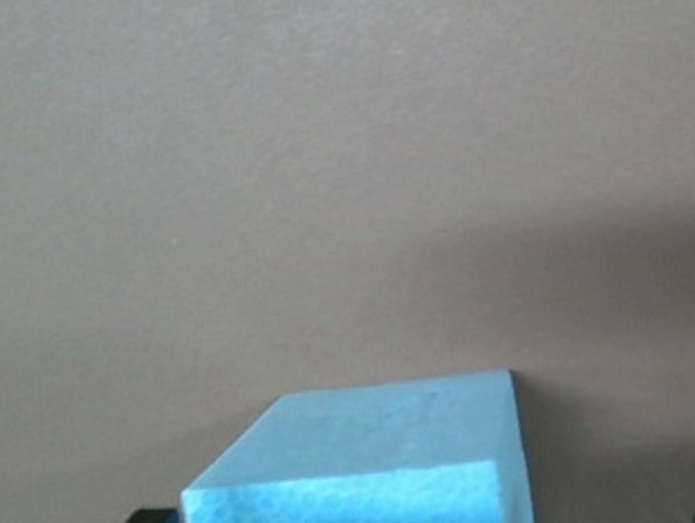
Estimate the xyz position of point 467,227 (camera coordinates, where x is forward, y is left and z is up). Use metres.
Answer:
(0.211, -0.030, 0.008)

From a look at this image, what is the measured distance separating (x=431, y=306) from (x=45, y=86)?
11.2 cm

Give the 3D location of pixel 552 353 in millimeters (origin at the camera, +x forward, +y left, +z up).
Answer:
(211, -51, -23)

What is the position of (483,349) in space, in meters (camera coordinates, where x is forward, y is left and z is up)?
(0.215, -0.034, -0.022)

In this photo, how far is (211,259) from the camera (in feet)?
0.751

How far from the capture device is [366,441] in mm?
173

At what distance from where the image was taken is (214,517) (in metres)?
0.160

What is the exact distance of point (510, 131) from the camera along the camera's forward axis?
205 mm

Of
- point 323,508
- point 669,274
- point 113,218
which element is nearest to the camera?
point 323,508

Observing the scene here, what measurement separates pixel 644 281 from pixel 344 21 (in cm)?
9.6

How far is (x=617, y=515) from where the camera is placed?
21.4cm

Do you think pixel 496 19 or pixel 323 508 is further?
pixel 496 19

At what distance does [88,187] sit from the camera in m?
0.234

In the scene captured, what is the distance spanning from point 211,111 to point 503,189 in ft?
0.246

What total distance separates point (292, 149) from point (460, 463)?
0.099 m

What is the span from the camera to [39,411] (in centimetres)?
24.7

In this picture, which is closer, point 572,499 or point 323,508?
point 323,508

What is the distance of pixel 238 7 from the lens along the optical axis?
21.6 centimetres

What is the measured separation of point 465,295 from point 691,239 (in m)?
0.057

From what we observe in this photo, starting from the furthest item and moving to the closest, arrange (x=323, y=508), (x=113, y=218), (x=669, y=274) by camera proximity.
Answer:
(x=113, y=218), (x=669, y=274), (x=323, y=508)

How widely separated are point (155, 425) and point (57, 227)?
0.186ft

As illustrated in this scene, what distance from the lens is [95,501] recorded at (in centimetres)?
24.8
